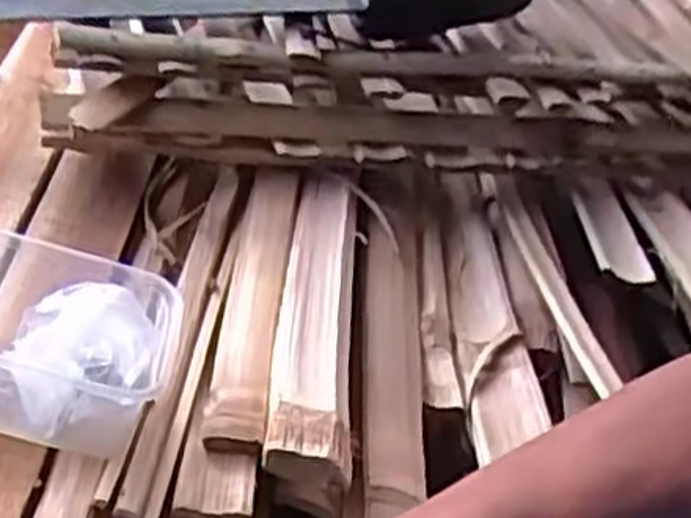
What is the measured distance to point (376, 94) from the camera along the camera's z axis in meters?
0.60

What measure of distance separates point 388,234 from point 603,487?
1.061 feet

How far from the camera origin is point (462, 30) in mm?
656

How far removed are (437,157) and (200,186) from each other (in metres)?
0.14

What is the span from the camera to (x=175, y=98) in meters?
0.57

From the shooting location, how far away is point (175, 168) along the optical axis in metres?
0.57

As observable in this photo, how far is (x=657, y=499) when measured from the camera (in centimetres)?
26.7

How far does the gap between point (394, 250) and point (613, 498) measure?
1.032 feet

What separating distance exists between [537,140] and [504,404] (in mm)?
194

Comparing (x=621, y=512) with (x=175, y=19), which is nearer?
(x=621, y=512)

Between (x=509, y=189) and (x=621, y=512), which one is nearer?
(x=621, y=512)

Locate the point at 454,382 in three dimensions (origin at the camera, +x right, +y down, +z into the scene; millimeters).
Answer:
(53, 61, 519)

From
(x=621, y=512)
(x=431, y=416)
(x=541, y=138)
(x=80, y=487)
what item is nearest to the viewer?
(x=621, y=512)

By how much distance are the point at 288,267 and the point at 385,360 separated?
68mm

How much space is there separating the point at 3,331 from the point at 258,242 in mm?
140

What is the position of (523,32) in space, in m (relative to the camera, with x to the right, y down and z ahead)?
(0.111, -0.143, 0.704)

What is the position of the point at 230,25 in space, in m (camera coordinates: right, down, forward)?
(-0.064, -0.127, 0.582)

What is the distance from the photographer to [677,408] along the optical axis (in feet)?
0.97

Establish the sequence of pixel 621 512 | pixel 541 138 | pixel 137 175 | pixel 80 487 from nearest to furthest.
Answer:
pixel 621 512 < pixel 80 487 < pixel 137 175 < pixel 541 138

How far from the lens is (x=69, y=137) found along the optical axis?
0.52 m

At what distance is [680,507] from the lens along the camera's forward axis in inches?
10.58

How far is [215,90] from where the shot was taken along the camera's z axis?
58.0 cm

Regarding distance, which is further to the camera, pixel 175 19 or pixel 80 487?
pixel 175 19
